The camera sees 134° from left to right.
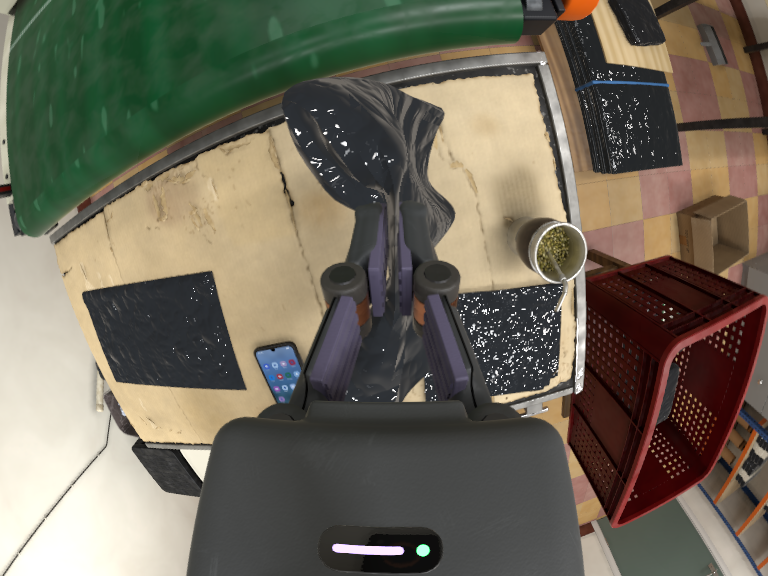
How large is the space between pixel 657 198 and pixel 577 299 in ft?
4.040

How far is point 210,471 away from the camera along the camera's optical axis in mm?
48

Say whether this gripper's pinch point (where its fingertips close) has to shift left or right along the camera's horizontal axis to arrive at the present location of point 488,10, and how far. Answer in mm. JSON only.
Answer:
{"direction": "right", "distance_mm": 107}

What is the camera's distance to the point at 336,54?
282mm

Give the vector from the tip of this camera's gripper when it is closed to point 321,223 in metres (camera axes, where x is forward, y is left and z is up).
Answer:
(0.312, 0.090, 0.072)

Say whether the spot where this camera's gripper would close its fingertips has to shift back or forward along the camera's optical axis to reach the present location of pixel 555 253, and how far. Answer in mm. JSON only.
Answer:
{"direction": "forward", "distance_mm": 229}

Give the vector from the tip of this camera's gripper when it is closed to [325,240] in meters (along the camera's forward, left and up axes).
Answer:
(0.319, 0.086, 0.049)

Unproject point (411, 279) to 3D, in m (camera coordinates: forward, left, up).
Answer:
(0.109, -0.009, 0.003)

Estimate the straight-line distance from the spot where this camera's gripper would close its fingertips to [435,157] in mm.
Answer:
326

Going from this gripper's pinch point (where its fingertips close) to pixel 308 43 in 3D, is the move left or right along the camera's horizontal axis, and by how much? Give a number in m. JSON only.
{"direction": "left", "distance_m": 0.081}

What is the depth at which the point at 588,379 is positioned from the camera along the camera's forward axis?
2.434 ft

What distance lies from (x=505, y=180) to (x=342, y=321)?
0.405 m

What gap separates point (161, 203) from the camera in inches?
17.33

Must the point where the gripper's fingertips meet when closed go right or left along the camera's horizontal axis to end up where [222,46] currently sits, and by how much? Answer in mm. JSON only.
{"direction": "left", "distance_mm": 181}

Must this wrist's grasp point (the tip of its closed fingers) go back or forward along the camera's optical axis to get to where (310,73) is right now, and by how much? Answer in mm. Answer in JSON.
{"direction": "forward", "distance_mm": 165}

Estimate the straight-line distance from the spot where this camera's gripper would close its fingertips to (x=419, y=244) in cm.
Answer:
2.4

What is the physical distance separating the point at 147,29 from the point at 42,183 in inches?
12.19

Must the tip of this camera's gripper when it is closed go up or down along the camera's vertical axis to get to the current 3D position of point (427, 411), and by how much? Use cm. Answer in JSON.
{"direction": "down", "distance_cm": 4.3}

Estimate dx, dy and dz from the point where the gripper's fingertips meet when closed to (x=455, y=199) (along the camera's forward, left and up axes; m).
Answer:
(0.295, -0.094, 0.102)

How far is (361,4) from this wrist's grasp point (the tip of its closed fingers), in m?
0.296
